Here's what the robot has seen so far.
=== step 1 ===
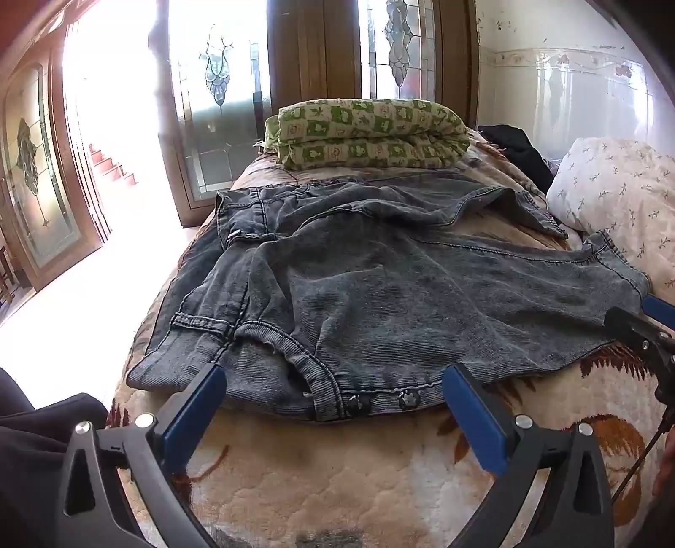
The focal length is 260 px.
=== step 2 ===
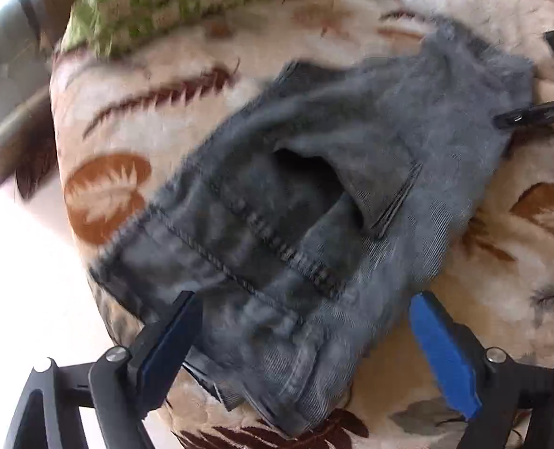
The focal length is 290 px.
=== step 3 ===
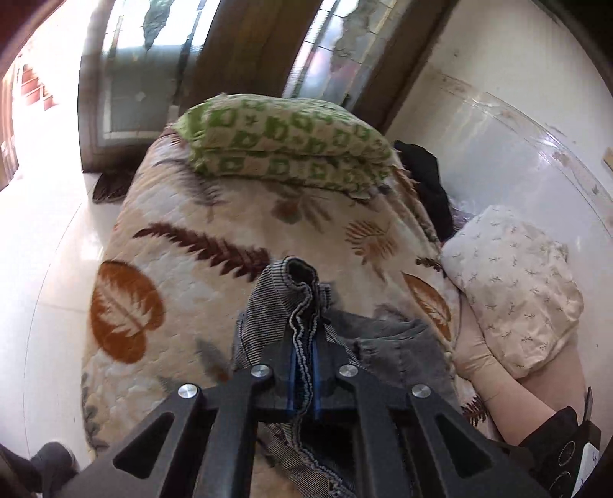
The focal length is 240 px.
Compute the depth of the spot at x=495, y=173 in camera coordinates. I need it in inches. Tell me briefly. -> 33.7 inches, roughly.
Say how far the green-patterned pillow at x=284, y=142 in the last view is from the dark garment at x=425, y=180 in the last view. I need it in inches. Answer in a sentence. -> That's roughly 18.4 inches.
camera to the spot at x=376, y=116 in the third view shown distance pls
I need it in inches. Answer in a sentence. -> The spot at x=376, y=116 in the third view shown sits about 39.7 inches away.
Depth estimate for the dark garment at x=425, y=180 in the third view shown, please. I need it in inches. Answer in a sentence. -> It's about 24.0 inches away.
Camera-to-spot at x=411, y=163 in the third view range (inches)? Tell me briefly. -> Somewhere near 26.3 inches.
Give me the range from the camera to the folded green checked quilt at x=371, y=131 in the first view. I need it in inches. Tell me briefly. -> About 18.3 inches from the camera.
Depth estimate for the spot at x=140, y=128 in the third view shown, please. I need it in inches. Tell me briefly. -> About 31.1 inches.
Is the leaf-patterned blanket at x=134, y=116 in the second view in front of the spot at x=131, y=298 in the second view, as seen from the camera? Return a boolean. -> False
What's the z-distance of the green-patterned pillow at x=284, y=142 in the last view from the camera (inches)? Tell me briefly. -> About 14.7 inches.
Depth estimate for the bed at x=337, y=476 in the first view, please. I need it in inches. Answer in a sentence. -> The bed at x=337, y=476 in the first view sits about 4.7 inches away.
